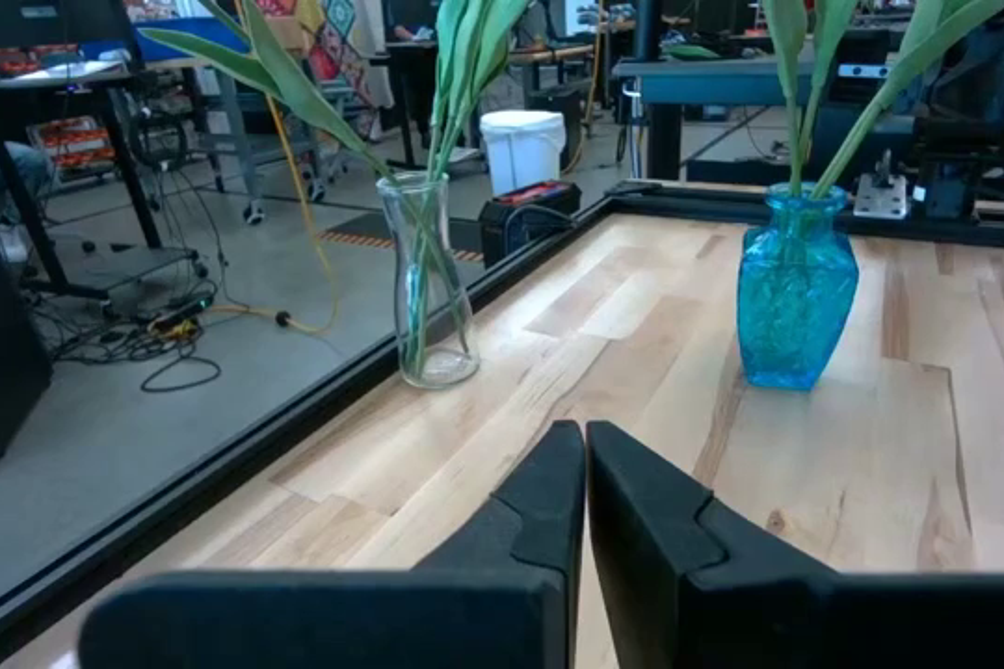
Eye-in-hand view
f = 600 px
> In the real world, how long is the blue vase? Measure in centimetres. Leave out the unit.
12.7
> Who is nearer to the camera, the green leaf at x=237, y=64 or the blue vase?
green leaf
